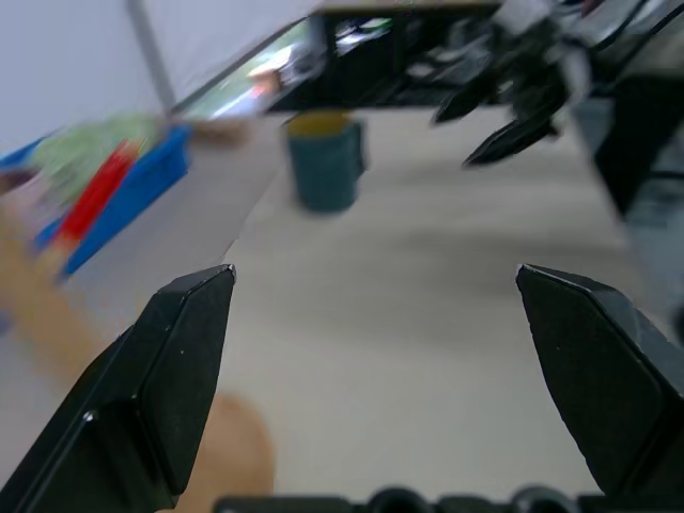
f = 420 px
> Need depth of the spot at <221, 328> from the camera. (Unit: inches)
3.7
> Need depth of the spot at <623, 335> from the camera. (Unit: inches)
2.6
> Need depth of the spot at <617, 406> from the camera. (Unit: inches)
2.7
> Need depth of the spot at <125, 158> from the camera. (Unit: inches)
12.6
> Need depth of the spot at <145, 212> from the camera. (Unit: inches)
21.4
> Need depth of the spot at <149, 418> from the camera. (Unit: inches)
2.4
